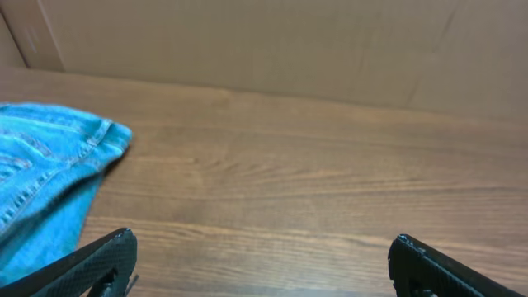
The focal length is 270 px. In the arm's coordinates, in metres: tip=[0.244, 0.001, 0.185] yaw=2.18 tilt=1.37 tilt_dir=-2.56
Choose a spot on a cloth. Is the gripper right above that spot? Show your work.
Cloth: pixel (61, 143)
Spot straight below the gripper: below the image
Error right in the image ≈ -0.249 m
Error up in the image ≈ 0.222 m
Image right, in the arm's axes = (cos(yaw), sin(yaw)) = (cos(2.18), sin(2.18)) = (-0.572, 0.820)
Image up, in the arm's axes = (-sin(yaw), cos(yaw)) = (-0.820, -0.572)
Move = error right × image right + error up × image up = -0.249 × (-0.572, 0.820) + 0.222 × (-0.820, -0.572) = (-0.040, -0.331) m
Target = tip + move = (0.244, 0.001) + (-0.040, -0.331) = (0.204, -0.330) m
Length of the move = √((-0.040)² + (-0.331)²) = 0.333 m
Lined up (within 0.02 m)? 0.333 ≥ 0.02, so no
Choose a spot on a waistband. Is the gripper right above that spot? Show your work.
Waistband: pixel (100, 130)
Spot straight below the gripper: below the image
Error right in the image ≈ -0.215 m
Error up in the image ≈ 0.258 m
Image right, in the arm's axes = (cos(yaw), sin(yaw)) = (cos(2.18), sin(2.18)) = (-0.572, 0.820)
Image up, in the arm's axes = (-sin(yaw), cos(yaw)) = (-0.820, -0.572)
Move = error right × image right + error up × image up = -0.215 × (-0.572, 0.820) + 0.258 × (-0.820, -0.572) = (-0.089, -0.324) m
Target = tip + move = (0.244, 0.001) + (-0.089, -0.324) = (0.155, -0.323) m
Length of the move = √((-0.089)² + (-0.324)²) = 0.336 m
Lined up (within 0.02 m)? 0.336 ≥ 0.02, so no
